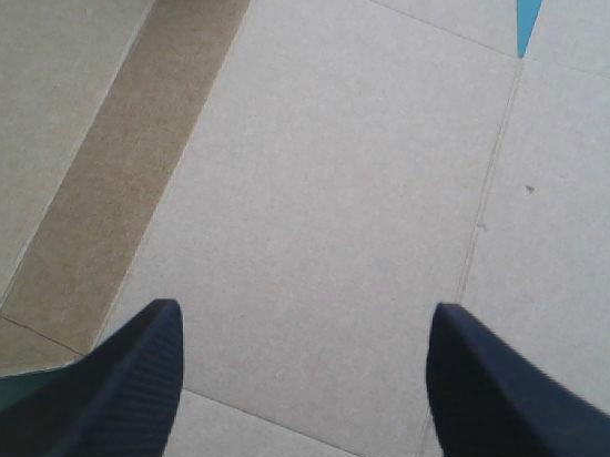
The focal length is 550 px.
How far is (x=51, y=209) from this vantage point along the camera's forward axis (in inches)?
13.72

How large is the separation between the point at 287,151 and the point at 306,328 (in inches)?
4.69

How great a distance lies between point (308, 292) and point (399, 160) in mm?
105

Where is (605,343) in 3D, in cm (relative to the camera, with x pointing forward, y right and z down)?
(31.6, 16.8, 6.4)

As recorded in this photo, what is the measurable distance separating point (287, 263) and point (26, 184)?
0.584 feet

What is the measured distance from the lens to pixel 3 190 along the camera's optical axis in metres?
0.354

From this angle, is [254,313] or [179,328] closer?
[179,328]

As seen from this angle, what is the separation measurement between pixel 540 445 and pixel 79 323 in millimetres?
295

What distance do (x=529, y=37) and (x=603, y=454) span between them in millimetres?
365

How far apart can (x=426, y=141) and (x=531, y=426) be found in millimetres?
298

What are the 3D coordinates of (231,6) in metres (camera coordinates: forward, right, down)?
(0.389, -0.053, -0.161)

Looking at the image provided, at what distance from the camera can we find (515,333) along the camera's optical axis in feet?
1.052

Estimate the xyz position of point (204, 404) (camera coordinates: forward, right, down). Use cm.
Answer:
(30.5, -5.4, 9.5)

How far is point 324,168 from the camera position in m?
0.360

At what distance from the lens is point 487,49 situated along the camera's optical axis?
1.231ft

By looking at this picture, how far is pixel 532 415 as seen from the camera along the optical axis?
79 mm

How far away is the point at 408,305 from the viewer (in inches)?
12.94

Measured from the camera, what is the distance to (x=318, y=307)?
1.075ft

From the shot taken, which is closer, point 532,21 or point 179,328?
point 179,328

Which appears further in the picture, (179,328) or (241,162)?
(241,162)

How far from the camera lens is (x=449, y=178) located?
0.350 metres
